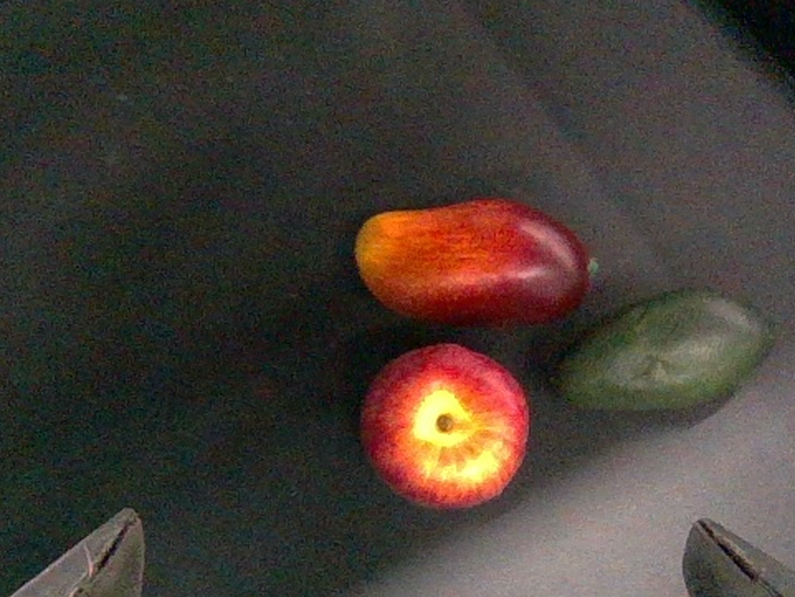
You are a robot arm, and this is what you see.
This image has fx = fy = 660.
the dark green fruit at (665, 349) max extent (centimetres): 9.1
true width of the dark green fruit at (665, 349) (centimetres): 5.5
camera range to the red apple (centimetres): 28.8
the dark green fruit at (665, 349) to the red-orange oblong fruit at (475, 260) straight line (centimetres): 10.0
